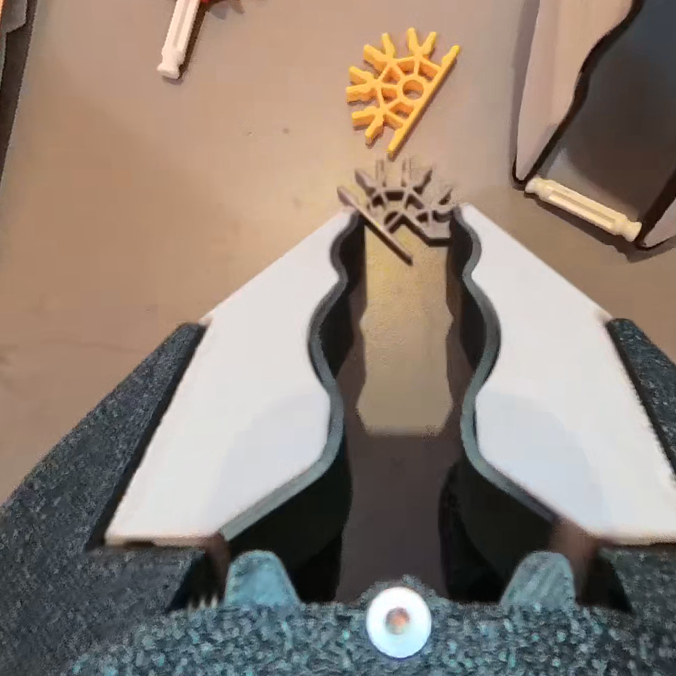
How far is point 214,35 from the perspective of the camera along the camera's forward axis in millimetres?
159

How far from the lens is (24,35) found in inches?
6.42

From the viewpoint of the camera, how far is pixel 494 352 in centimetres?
8.7

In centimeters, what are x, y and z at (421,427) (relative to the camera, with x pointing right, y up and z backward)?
(2.4, -2.3, -15.2)

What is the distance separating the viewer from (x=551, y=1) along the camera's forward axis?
0.367 feet

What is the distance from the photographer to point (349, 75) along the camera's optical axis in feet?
0.511

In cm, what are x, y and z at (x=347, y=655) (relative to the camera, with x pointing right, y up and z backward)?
(0.2, -2.8, -5.3)

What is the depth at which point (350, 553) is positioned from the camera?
0.501ft

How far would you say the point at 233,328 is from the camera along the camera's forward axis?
0.097 m

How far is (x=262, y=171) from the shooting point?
6.18 inches

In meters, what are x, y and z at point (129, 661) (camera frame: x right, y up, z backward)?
(-0.018, -0.028, -0.056)

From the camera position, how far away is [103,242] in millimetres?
160
